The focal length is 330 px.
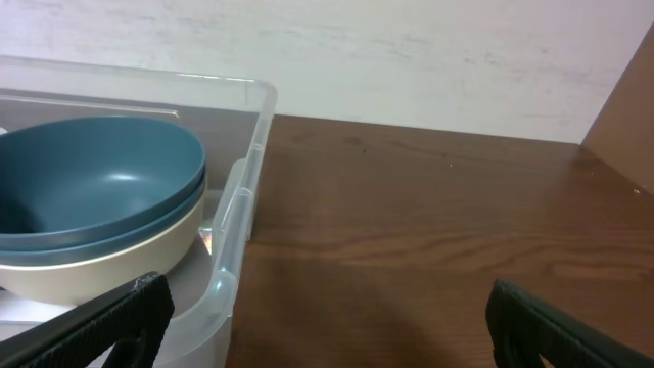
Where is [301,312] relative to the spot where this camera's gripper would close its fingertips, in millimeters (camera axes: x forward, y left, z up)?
(182, 18, -74)

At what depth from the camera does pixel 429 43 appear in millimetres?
540

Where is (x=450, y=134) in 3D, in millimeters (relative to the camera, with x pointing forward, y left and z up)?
(622, -237, 91)

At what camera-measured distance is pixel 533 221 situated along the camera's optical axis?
42.1cm

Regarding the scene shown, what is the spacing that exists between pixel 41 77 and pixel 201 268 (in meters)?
0.242

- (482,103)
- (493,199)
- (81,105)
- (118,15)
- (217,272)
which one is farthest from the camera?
(482,103)

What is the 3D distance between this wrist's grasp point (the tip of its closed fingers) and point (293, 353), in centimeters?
18.0

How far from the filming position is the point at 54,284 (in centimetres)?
20.4

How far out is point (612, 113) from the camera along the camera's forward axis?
0.584 m

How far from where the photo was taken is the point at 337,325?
27.0 centimetres

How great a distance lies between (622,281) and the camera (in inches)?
13.63

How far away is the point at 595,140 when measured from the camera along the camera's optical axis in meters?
0.613

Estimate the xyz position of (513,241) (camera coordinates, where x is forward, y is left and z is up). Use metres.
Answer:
(0.381, -0.219, -0.068)

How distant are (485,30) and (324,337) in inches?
20.66

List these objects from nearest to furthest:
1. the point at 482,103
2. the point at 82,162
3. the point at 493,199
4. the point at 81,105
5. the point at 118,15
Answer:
the point at 82,162 → the point at 81,105 → the point at 493,199 → the point at 118,15 → the point at 482,103

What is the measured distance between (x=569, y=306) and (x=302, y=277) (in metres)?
0.254

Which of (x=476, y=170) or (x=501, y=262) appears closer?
(x=501, y=262)

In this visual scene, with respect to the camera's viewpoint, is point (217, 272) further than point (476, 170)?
No

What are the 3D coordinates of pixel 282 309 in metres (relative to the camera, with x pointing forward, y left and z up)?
(0.278, 0.035, -0.106)

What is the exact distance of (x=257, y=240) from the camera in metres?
0.341

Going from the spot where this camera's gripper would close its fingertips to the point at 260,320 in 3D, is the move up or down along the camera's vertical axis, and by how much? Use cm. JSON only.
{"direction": "down", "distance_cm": 7.6}

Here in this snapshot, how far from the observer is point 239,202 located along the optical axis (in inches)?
6.69

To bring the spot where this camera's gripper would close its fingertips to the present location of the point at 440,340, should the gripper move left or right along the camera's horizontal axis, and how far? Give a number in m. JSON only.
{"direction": "right", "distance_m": 0.095}

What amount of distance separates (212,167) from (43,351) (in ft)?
1.070

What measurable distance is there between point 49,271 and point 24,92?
0.231m

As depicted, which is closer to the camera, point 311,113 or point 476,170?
point 476,170
